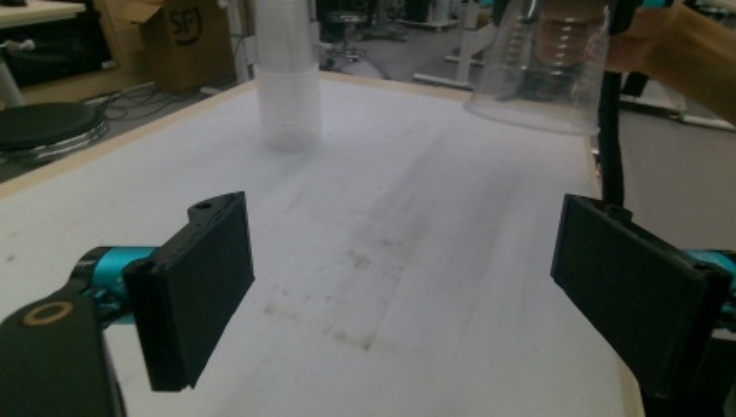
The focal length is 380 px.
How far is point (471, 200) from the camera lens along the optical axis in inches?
14.56

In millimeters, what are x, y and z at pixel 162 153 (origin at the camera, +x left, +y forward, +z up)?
(233, 423, 62)

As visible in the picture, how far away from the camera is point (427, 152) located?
45.4cm

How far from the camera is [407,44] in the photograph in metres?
3.928

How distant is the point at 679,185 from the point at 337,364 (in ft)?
7.300

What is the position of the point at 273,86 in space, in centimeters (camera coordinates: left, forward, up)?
(10.1, 40.0, 13.0)

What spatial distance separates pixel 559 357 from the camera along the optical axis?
228 millimetres

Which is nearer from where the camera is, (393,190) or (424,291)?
(424,291)

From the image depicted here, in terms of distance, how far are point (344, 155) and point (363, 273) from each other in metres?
0.196

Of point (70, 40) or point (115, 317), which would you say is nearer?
point (115, 317)

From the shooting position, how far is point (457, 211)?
354 mm

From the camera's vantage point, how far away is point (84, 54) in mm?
2173

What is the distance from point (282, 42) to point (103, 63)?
97.94 inches

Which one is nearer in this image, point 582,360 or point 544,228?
point 582,360

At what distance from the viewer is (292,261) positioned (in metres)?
0.289

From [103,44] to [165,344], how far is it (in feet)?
9.320

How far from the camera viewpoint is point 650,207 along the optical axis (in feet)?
5.340

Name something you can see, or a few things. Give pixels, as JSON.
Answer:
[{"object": "held cup", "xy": [544, 73]}]
